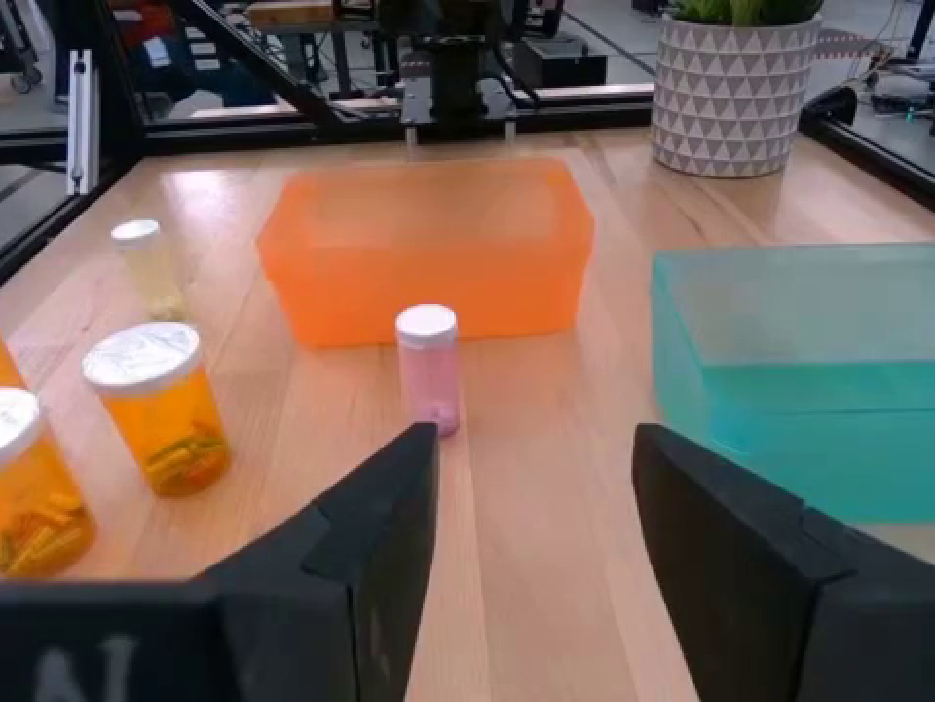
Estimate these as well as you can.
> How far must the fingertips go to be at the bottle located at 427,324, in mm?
175 millimeters
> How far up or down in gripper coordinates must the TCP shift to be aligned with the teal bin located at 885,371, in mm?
down 73 millimeters
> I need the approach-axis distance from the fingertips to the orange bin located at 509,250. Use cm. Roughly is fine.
24 centimeters
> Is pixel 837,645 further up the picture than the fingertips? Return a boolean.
false
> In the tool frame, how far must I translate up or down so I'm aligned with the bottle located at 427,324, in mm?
down 30 millimeters
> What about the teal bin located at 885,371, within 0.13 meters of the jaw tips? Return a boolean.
false
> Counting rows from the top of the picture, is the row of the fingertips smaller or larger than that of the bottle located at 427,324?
larger
